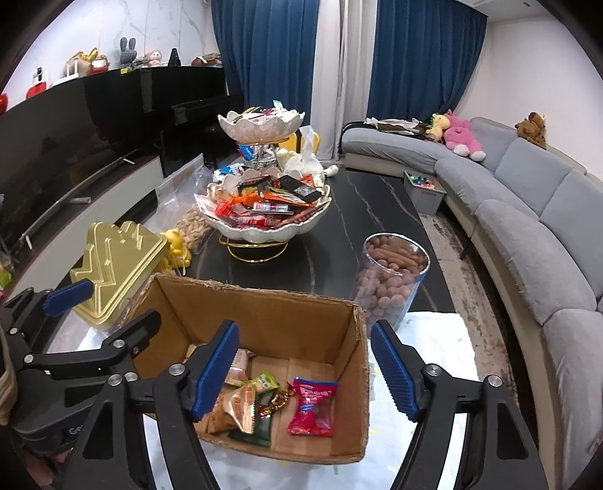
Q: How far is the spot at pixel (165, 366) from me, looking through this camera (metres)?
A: 0.242 metres, roughly.
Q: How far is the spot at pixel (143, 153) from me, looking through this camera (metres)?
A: 1.326 metres, roughly.
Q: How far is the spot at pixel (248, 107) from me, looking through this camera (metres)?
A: 2.042 metres, roughly.
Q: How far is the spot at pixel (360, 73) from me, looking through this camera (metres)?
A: 1.770 metres, roughly.
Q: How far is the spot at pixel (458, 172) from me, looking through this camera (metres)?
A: 1.160 metres, roughly.
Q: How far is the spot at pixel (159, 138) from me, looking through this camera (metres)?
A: 1.271 metres, roughly.
